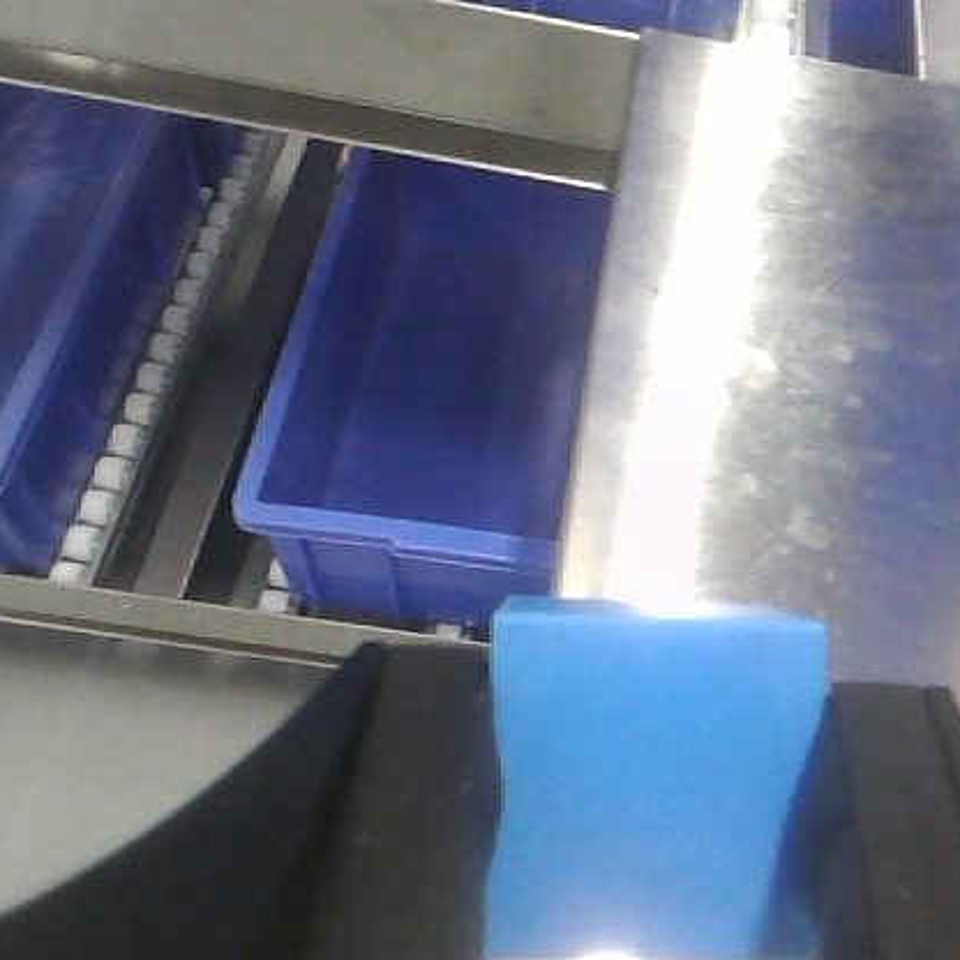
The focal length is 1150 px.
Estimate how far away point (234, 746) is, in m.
1.048
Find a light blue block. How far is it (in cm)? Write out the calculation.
Location: (654, 732)
Edge pixels: (653, 955), (661, 616)
Size in the image = sqrt((661 - 653)^2 + (955 - 616)^2) = 339 px
True size: about 3.5 cm
Distance = focal length * true size / size in the image = 1150 * 3.5 / 339 = 11.9 cm
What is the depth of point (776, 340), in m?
0.409
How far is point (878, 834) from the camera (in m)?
0.091
